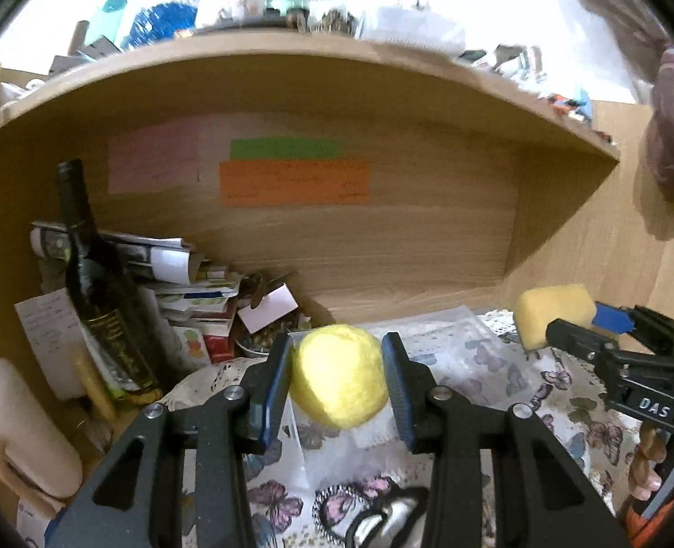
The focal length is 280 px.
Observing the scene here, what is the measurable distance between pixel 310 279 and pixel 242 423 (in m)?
0.348

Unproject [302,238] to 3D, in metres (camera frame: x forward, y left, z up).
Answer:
(0.386, 0.049, 0.050)

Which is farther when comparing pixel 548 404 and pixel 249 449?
pixel 548 404

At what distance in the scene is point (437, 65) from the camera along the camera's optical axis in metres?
0.132

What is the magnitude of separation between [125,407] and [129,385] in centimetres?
9.8

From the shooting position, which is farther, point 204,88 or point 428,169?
point 428,169

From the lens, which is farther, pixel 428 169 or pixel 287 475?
pixel 428 169

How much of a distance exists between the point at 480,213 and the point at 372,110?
270 mm

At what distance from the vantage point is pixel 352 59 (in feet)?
0.411

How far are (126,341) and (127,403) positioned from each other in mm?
143

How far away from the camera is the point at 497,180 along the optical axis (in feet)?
1.365

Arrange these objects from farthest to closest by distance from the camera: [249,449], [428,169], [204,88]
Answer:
[428,169] > [204,88] > [249,449]

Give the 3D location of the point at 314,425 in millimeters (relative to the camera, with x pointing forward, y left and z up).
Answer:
(265, 24, -163)

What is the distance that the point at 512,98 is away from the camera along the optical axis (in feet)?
0.493

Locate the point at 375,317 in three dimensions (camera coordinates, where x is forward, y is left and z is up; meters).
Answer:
(0.471, -0.066, -0.075)

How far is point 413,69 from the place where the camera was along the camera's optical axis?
13.3cm

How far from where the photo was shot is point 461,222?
1.426ft

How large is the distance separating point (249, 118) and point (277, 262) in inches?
8.04

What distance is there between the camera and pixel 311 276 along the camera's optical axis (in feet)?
1.356

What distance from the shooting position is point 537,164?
374 mm

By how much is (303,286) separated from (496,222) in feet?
1.217

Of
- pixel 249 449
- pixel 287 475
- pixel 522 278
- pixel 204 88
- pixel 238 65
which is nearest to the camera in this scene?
pixel 249 449

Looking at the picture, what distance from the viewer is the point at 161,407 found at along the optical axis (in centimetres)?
6.5
